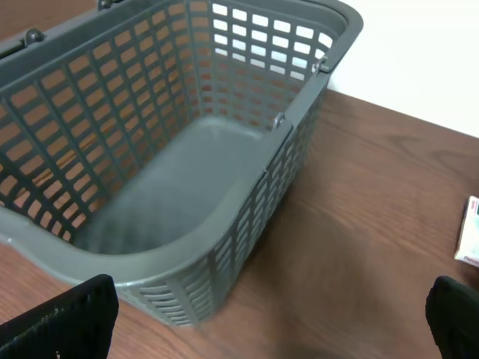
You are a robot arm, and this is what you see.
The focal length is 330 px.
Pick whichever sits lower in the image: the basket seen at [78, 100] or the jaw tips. the jaw tips
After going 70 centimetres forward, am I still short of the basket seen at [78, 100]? no
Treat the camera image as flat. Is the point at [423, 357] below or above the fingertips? below
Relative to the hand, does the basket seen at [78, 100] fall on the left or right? left
